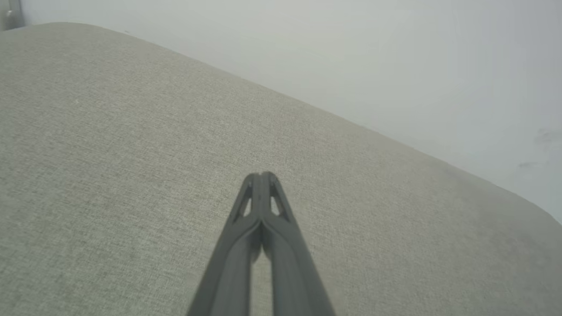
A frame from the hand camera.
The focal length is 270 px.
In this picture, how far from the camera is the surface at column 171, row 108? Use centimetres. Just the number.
29.9

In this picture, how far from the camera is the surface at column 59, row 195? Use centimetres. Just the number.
17.9

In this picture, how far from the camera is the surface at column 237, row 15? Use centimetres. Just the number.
58.2

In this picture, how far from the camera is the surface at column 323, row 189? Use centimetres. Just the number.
28.9

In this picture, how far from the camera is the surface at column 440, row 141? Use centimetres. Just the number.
71.3

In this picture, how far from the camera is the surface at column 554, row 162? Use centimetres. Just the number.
71.3

